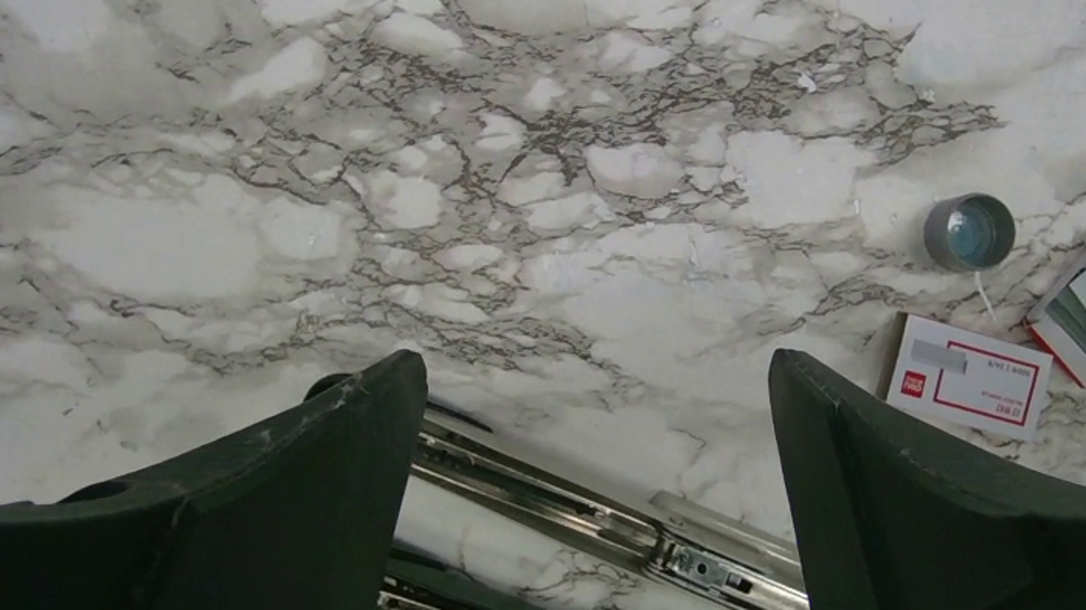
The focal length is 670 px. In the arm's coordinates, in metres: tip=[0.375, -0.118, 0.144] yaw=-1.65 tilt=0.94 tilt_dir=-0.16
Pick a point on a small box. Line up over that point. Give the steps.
Small box: at (967, 379)
Where the gripper would land: (579, 344)
Error right in the picture ~ 0.162 m
Error up in the picture ~ -0.016 m
Picture right, in the arm's axes = (cos(yaw), sin(yaw)) = (cos(-1.65), sin(-1.65)) = (-0.079, -0.997)
Picture up, in the arm's axes = (-sin(yaw), cos(yaw)) = (0.997, -0.079)
Move = error right * picture right + error up * picture up = 0.162 * (-0.079, -0.997) + (-0.016) * (0.997, -0.079) = (-0.029, -0.160) m
Goal = tip + move = (0.375, -0.118) + (-0.029, -0.160) = (0.346, -0.278) m
Length of the move = sqrt((-0.029)**2 + (-0.160)**2) = 0.163 m
Already lined up (within 0.02 m)? 0.163 >= 0.02, so no
